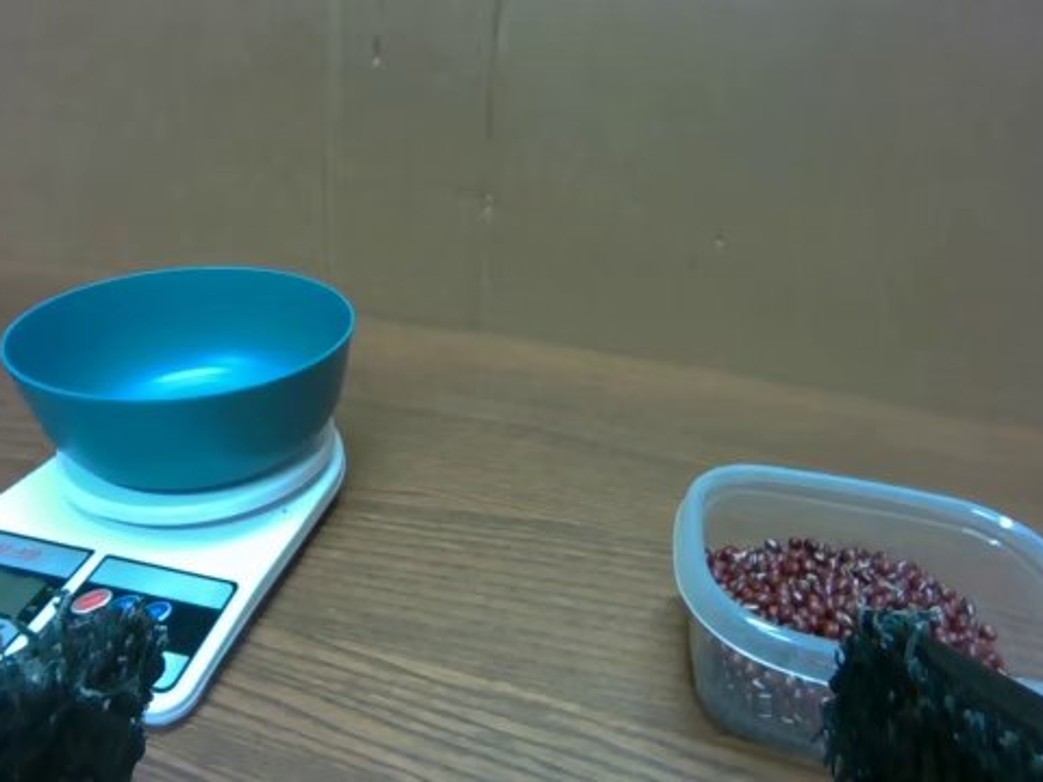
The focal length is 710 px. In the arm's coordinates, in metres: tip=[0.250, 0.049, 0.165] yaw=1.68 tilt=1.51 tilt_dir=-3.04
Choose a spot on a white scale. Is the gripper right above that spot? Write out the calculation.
White scale: pixel (185, 555)
Spot straight below the gripper: below the image
Gap right in the image: about -0.137 m
Gap up in the image: about 0.184 m
Image right, in the arm's axes = (cos(yaw), sin(yaw)) = (cos(1.68), sin(1.68)) = (-0.109, 0.994)
Image up, in the arm's axes = (-sin(yaw), cos(yaw)) = (-0.994, -0.109)
Move = gap right * image right + gap up * image up = -0.137 * (-0.109, 0.994) + 0.184 * (-0.994, -0.109) = (-0.168, -0.156) m
Target = tip + move = (0.250, 0.049) + (-0.168, -0.156) = (0.082, -0.107) m
Distance to move = sqrt((-0.168)^2 + (-0.156)^2) = 0.229 m
Lined up (within 0.02 m)? 0.229 >= 0.02, so no
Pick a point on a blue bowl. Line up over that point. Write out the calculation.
Blue bowl: pixel (174, 366)
Spot straight below the gripper: below the image
Gap right in the image: about -0.193 m
Gap up in the image: about 0.317 m
Image right, in the arm's axes = (cos(yaw), sin(yaw)) = (cos(1.68), sin(1.68)) = (-0.109, 0.994)
Image up, in the arm's axes = (-sin(yaw), cos(yaw)) = (-0.994, -0.109)
Move = gap right * image right + gap up * image up = -0.193 * (-0.109, 0.994) + 0.317 * (-0.994, -0.109) = (-0.294, -0.226) m
Target = tip + move = (0.250, 0.049) + (-0.294, -0.226) = (-0.044, -0.177) m
Distance to move = sqrt((-0.294)^2 + (-0.226)^2) = 0.371 m
Lined up already (within 0.02 m)? 0.371 >= 0.02, so no
